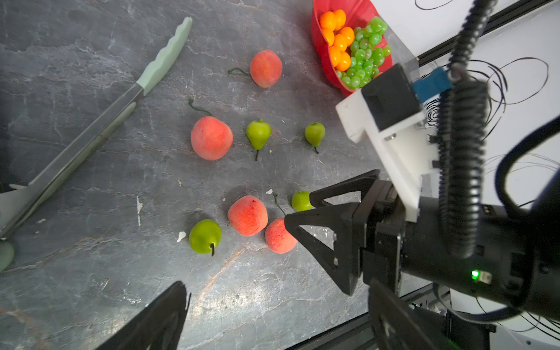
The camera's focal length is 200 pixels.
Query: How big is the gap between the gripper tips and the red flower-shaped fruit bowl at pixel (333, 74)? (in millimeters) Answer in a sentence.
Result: The red flower-shaped fruit bowl at pixel (333, 74) sits 323 millimetres from the gripper's fingertips.
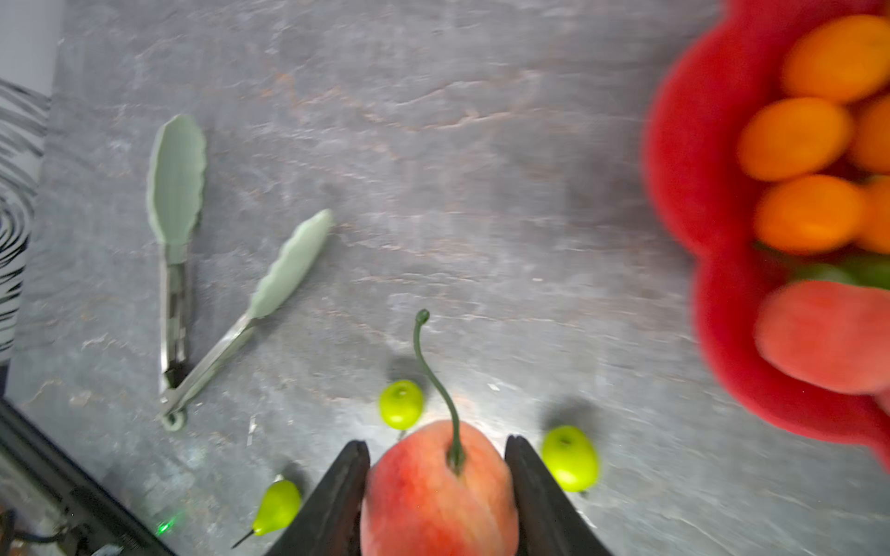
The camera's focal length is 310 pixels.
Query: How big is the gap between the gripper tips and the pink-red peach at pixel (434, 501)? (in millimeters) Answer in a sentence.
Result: The pink-red peach at pixel (434, 501) sits 25 millimetres from the gripper's fingertips.
